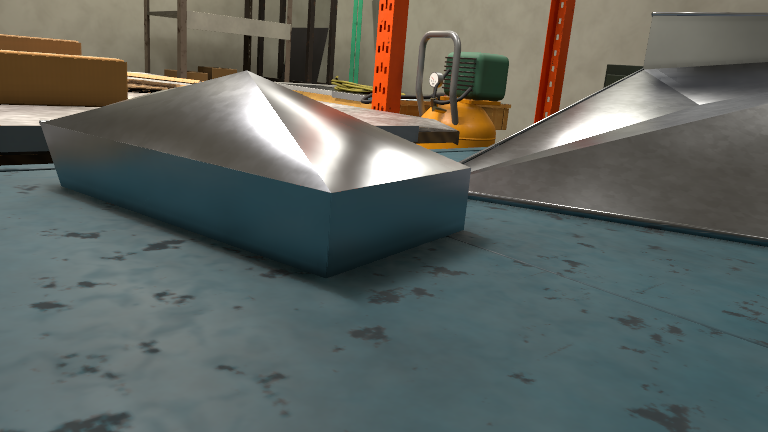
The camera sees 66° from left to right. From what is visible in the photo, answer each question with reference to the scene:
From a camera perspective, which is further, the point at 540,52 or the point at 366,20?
the point at 366,20

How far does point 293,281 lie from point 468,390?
17.0 centimetres

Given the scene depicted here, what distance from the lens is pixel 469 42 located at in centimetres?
452.2

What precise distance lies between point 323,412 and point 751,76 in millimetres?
1198

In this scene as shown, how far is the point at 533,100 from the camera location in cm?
415.5

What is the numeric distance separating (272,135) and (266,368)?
243 mm

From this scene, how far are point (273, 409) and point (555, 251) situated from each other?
1.181ft

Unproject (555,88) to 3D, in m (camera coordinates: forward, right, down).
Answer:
(2.900, 0.842, -0.626)

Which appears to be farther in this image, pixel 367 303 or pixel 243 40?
pixel 243 40

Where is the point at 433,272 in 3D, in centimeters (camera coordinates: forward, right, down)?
(46.5, 3.9, 4.4)

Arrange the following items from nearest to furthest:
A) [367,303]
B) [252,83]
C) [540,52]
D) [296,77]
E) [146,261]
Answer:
[367,303]
[146,261]
[252,83]
[540,52]
[296,77]

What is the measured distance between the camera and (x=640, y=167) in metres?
0.785

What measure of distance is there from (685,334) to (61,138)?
0.611m

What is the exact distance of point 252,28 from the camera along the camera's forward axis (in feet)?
14.024

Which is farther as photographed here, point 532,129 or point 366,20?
point 366,20

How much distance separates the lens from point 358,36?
5.064 meters

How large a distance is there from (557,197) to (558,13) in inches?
97.21

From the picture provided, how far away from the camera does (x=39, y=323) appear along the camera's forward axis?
326 millimetres

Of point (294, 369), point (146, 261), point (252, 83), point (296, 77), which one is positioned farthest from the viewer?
point (296, 77)

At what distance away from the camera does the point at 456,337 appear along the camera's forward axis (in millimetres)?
353

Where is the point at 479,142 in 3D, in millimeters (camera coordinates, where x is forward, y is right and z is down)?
(2132, 345, -265)

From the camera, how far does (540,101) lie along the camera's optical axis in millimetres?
2991

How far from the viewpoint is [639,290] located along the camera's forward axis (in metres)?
0.464
